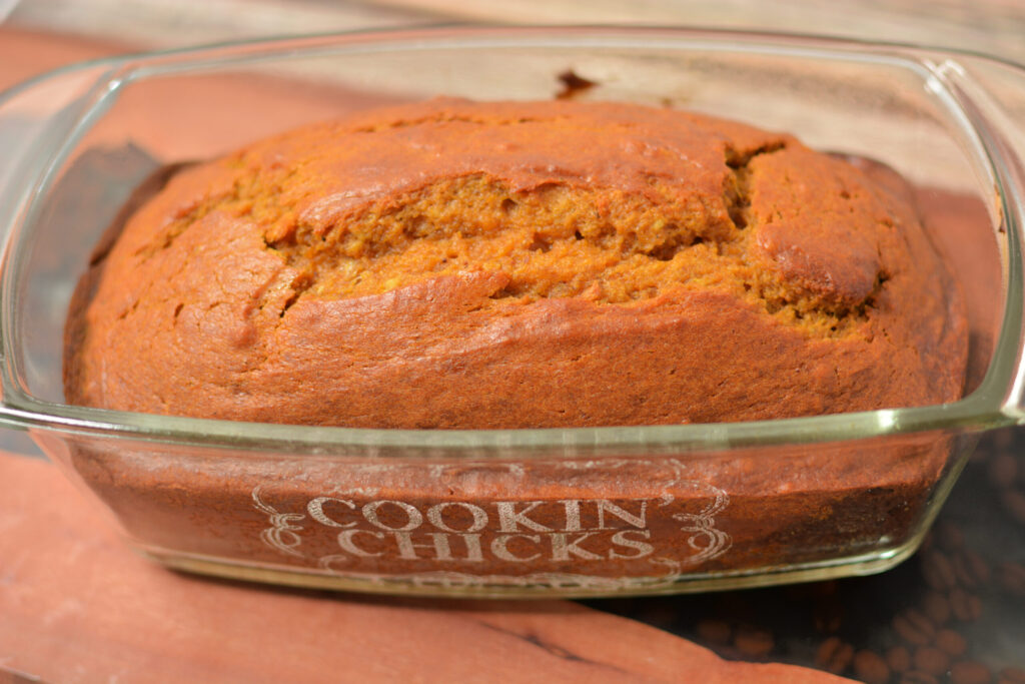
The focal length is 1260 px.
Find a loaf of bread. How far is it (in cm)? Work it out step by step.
Pixel: (520, 278)
Edges: (83, 284), (950, 278)
Size in pixels = √((950 - 83)² + (284 - 278)²) = 867 px
True size ≈ 21.5 cm
Distance = focal length · true size / size in pixels = 1260 · 21.5 / 867 = 31.2 cm
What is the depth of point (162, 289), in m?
0.321
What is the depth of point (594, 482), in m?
0.292
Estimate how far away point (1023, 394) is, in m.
0.284
